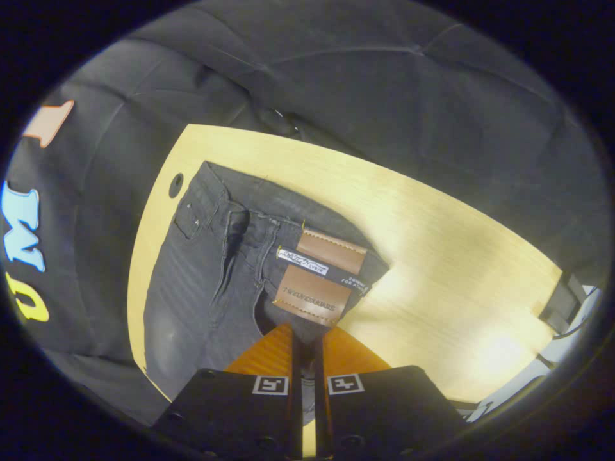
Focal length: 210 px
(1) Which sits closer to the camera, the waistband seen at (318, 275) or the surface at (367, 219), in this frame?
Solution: The waistband seen at (318, 275).
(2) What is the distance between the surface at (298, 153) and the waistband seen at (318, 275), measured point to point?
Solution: Around 16.3 centimeters.
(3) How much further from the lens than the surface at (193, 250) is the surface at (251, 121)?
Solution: Around 46.4 centimeters, I think.
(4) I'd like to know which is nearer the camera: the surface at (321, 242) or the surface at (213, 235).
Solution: Going with the surface at (321, 242).
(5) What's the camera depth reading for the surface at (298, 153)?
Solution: That's 22.6 centimeters.
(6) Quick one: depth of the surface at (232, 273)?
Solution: 20.4 centimeters, roughly.
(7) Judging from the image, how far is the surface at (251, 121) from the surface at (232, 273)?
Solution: Looks like 77.2 centimeters.
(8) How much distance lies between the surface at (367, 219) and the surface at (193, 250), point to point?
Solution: The distance is about 22.4 centimeters.
